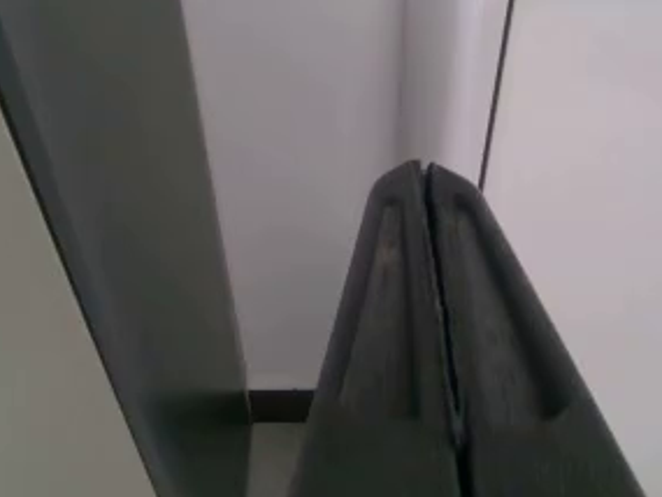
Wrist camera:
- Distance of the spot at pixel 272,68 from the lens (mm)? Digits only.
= 612
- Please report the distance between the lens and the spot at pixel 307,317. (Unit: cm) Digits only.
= 84.3
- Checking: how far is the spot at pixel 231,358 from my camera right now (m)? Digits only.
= 0.777
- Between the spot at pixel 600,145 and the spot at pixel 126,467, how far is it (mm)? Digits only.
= 346
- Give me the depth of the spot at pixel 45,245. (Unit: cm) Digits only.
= 34.3
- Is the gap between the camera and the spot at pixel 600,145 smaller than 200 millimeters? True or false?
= False.
